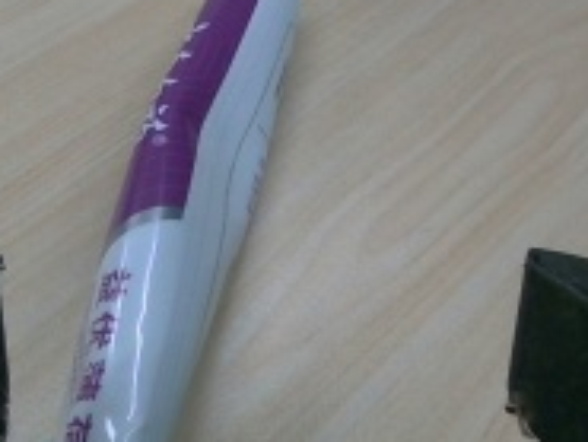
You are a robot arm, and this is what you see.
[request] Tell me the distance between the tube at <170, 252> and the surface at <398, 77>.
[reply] 12.1 centimetres
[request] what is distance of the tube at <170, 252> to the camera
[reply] 13.9 centimetres
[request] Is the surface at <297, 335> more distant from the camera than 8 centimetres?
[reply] yep
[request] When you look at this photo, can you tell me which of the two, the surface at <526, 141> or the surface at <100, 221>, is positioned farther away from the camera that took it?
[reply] the surface at <526, 141>
